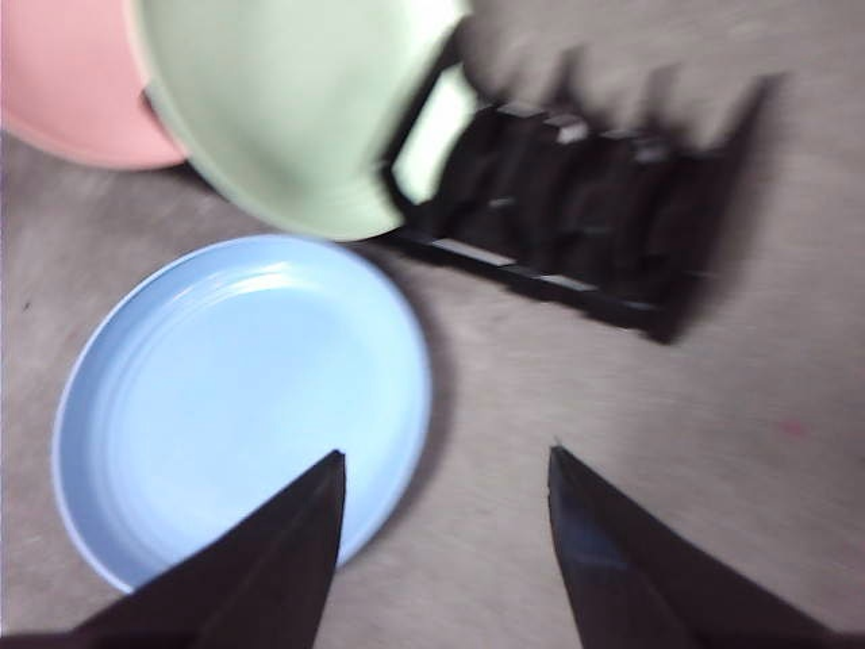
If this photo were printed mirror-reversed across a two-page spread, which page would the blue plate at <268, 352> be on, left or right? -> right
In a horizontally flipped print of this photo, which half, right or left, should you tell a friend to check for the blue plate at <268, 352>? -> right
